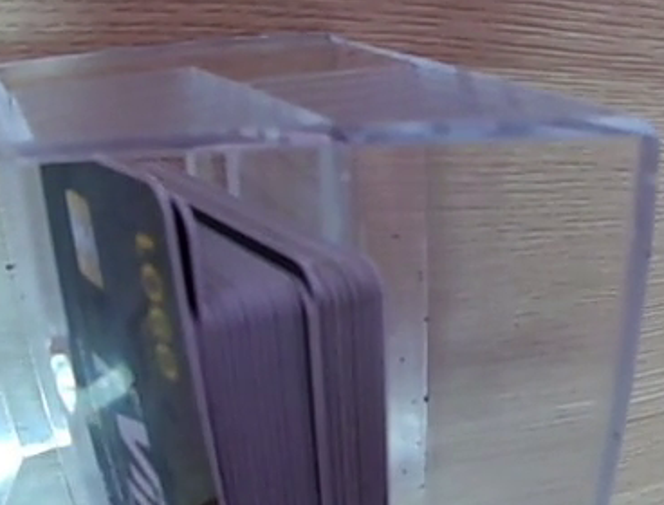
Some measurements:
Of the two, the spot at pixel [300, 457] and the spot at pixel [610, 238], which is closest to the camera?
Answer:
spot at pixel [300, 457]
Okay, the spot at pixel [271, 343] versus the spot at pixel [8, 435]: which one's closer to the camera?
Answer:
spot at pixel [271, 343]
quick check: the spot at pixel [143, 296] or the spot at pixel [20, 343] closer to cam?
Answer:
spot at pixel [143, 296]
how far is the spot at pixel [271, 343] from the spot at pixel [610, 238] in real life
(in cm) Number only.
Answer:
10.4
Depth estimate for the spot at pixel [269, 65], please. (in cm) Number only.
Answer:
12.7
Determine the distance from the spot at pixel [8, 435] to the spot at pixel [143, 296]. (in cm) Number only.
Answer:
8.4
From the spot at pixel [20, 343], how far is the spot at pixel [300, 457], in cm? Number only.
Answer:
8.1
